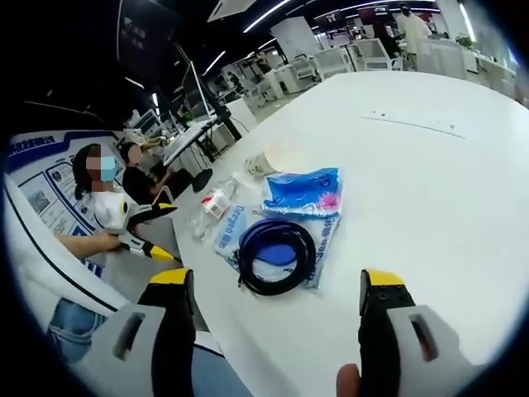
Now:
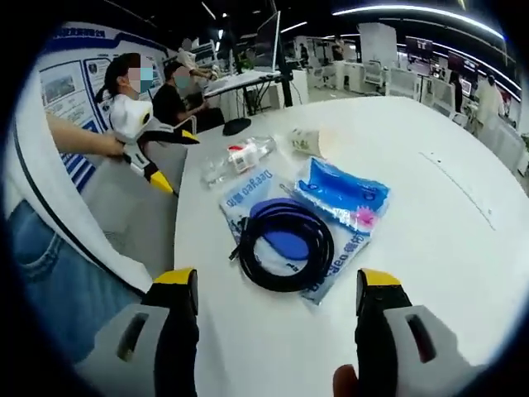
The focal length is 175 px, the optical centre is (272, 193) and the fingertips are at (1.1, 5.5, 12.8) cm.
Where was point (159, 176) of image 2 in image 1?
[157, 249]
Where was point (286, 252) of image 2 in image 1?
[278, 261]
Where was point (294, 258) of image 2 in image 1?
[286, 262]
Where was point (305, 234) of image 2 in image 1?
[286, 240]
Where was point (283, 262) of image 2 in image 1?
[280, 270]
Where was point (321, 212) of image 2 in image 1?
[292, 217]
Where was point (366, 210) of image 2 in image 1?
[328, 195]
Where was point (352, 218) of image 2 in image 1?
[318, 208]
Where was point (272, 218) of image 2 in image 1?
[256, 240]
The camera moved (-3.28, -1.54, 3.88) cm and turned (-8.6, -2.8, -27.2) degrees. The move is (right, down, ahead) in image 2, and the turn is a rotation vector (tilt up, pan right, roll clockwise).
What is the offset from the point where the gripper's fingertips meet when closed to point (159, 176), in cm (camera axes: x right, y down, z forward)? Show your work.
Same point in image 1: (157, 249)
Lens distortion: too large to triangulate
Depth by eye ≈ 25.7 cm
Right of the camera ≈ -19.6 cm
Down from the camera ≈ -3.0 cm
From the fingertips = (right, down, depth) − fingertips = (-19.6, -3.0, 25.7) − (1.1, 5.5, 12.8) = (-20.7, -8.5, 12.9) cm
Between the fingers? no
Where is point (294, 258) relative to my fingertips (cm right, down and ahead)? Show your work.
Same point in image 1: (286, 262)
Lens distortion: too large to triangulate
Depth by eye ≈ 19.5 cm
Right of the camera ≈ 2.6 cm
Down from the camera ≈ 7.6 cm
From the fingertips = (right, down, depth) − fingertips = (2.6, 7.6, 19.5) − (1.1, 5.5, 12.8) = (1.5, 2.1, 6.7) cm
Between the fingers? no
